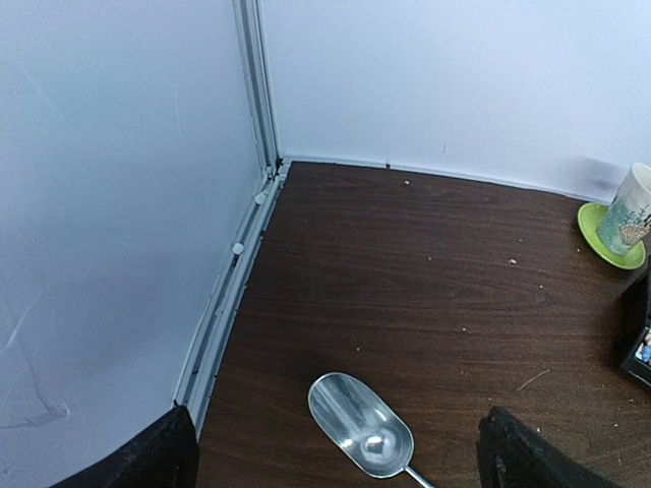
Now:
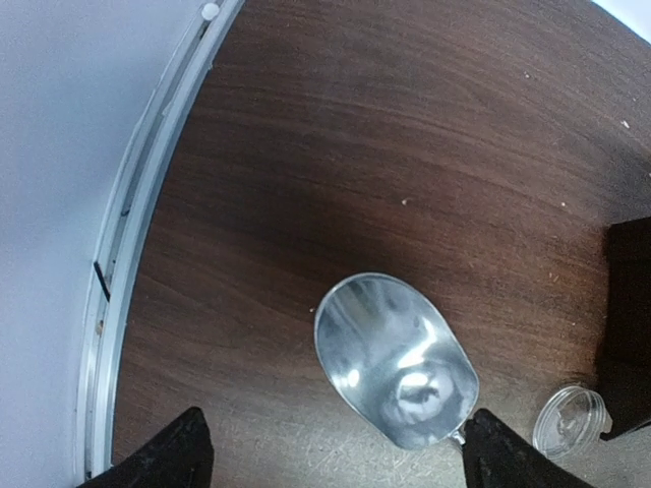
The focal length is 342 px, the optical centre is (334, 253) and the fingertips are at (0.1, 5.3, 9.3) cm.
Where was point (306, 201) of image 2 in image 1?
[305, 355]
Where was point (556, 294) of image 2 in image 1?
[470, 383]
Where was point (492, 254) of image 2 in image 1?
[416, 368]
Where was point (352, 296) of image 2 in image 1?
[326, 387]
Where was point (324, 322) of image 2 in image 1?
[313, 402]
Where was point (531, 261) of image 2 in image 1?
[445, 367]
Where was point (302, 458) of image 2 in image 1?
out of view
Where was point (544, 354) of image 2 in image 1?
[470, 421]
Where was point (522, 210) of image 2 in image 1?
[433, 340]
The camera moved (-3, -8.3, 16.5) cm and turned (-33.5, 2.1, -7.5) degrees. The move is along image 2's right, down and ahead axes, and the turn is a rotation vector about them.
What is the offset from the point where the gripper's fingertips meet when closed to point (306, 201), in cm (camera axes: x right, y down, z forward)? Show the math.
Same point in image 1: (305, 355)
Lens distortion: too large to triangulate
Depth ~ 20.3 cm
Right of the camera = (x - centre x) * depth / focal length = (306 - 334) * 20.3 / 342 = -1.7 cm
Down from the camera = (y - centre y) * depth / focal length = (201 - 253) * 20.3 / 342 = -3.1 cm
Offset = (right, down, depth) - fingertips = (-1.7, -3.1, 20.3) - (0.1, 5.3, 9.3) = (-1.8, -8.4, 11.0) cm
Between the fingers? no
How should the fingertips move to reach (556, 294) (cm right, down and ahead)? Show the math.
Same point in image 1: (470, 383)
Lens distortion: too large to triangulate
Depth ~ 21.2 cm
Right of the camera ~ 16.2 cm
Down from the camera ~ 2.9 cm
Offset = (right, down, depth) - fingertips = (16.2, 2.9, 21.2) - (0.1, 5.3, 9.3) = (16.1, -2.4, 11.9) cm
Between the fingers? no
